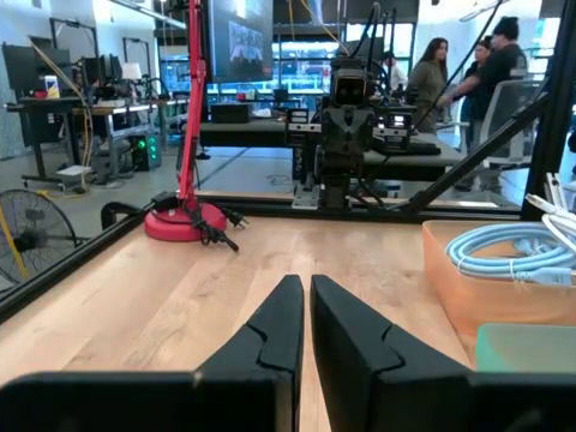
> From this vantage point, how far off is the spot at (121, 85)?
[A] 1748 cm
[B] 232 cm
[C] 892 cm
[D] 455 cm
[D]
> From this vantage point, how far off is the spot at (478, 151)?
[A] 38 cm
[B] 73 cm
[B]
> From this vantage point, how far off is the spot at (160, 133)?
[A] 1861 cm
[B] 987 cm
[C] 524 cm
[C]
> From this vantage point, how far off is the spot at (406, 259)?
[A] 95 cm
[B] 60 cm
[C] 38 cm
[B]
